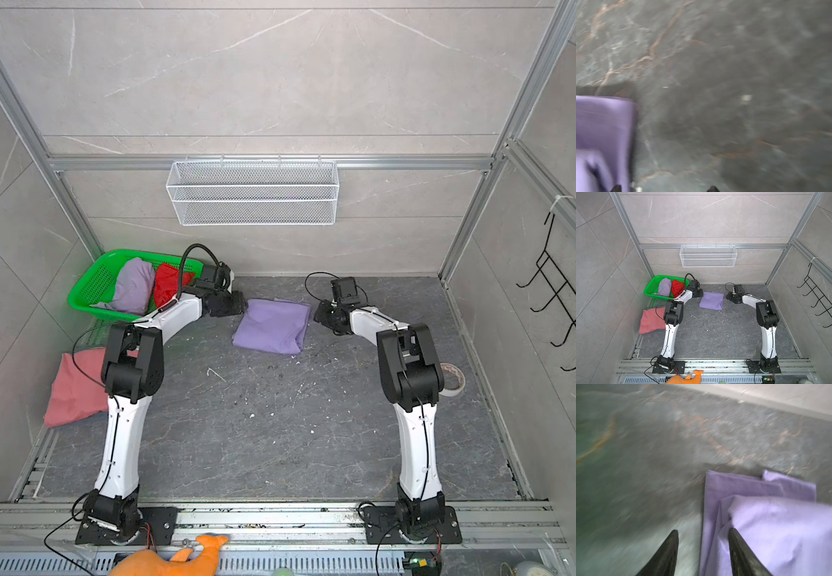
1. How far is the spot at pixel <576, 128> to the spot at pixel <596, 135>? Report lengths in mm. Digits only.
30
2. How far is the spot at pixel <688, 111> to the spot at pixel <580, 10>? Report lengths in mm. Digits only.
172
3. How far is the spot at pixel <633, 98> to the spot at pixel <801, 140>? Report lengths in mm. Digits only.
119
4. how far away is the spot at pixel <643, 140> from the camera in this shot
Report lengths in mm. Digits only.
127
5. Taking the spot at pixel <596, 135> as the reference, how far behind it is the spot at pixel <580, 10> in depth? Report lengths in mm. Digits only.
27
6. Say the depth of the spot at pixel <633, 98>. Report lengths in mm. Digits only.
134
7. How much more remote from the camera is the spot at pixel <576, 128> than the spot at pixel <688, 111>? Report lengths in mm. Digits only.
21
